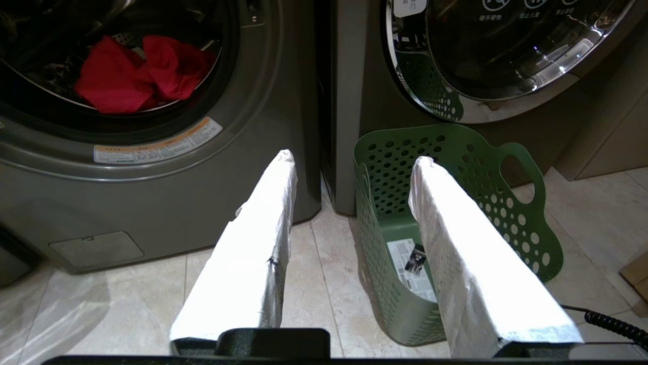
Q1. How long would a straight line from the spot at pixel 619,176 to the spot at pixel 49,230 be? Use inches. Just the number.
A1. 59.6

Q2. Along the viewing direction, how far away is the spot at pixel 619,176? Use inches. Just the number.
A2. 39.6

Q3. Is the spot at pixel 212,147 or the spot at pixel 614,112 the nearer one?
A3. spot at pixel 212,147

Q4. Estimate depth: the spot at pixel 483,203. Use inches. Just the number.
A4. 26.9

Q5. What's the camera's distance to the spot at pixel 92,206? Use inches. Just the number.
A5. 25.8

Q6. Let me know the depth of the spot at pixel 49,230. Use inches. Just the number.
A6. 26.6

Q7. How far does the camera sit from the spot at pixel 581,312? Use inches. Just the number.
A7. 28.9

